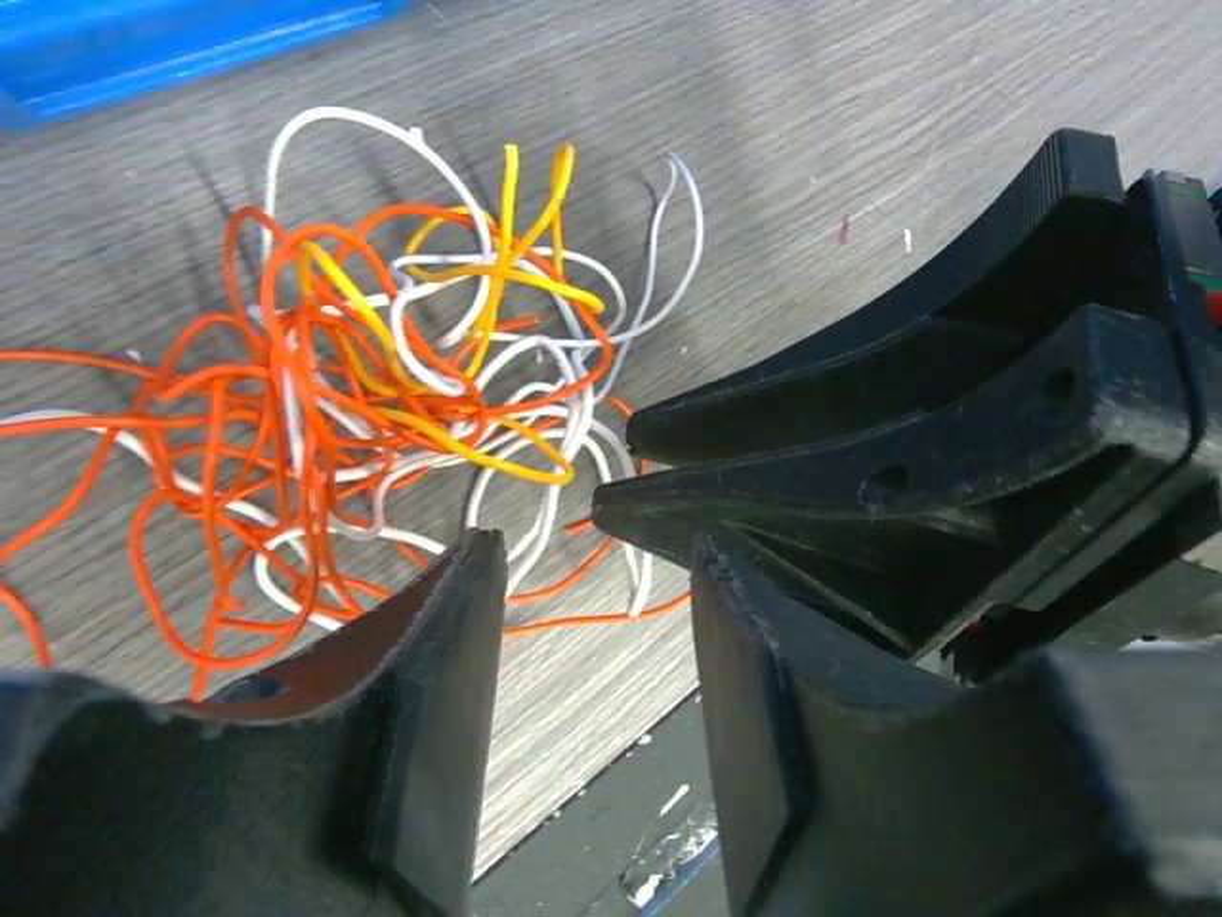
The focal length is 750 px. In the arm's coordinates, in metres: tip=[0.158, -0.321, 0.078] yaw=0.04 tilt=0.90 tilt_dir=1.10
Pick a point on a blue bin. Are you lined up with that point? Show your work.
Blue bin: at (73, 56)
Going straight down, the gripper lands at: (475, 505)
Gap right in the image: about -0.081 m
Gap up in the image: about 0.082 m
Image right, in the arm's axes = (cos(yaw), sin(yaw)) = (cos(0.04), sin(0.04)) = (0.999, 0.040)
Image up, in the arm's axes = (-sin(yaw), cos(yaw)) = (-0.040, 0.999)
Move = gap right * image right + gap up * image up = -0.081 * (0.999, 0.040) + 0.082 * (-0.040, 0.999) = (-0.084, 0.079) m
Target = tip + move = (0.158, -0.321) + (-0.084, 0.079) = (0.074, -0.242) m
Length of the move = sqrt((-0.084)^2 + 0.079^2) = 0.115 m
Lined up (within 0.02 m)? 0.115 >= 0.02, so no
